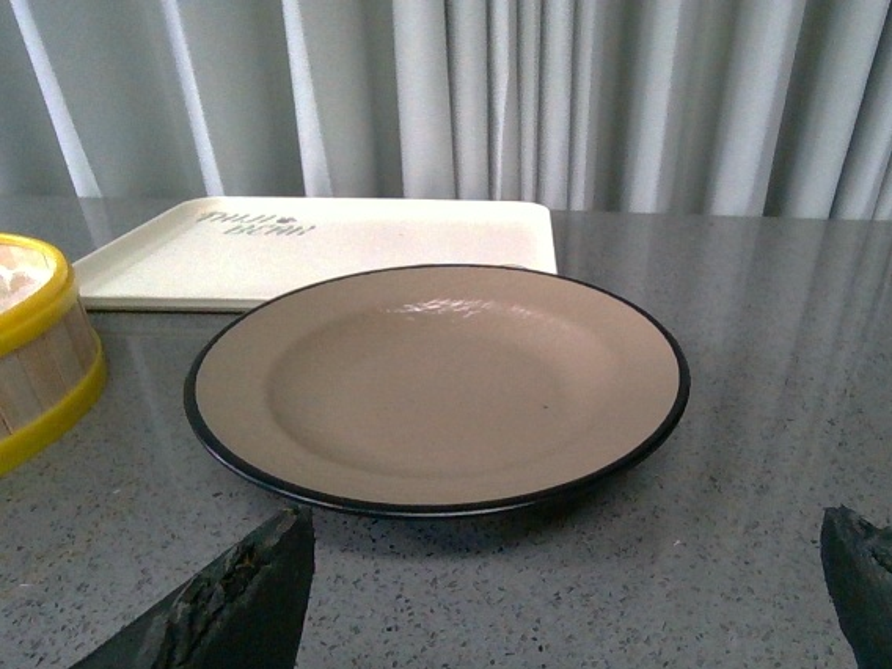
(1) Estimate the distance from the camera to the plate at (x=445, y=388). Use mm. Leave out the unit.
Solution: 324
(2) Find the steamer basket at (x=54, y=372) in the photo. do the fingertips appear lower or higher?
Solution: lower
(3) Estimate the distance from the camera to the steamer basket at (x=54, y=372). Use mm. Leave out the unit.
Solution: 309
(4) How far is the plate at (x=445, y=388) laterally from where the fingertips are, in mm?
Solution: left: 39
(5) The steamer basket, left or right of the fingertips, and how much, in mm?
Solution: left: 232
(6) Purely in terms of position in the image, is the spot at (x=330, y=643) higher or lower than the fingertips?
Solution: lower
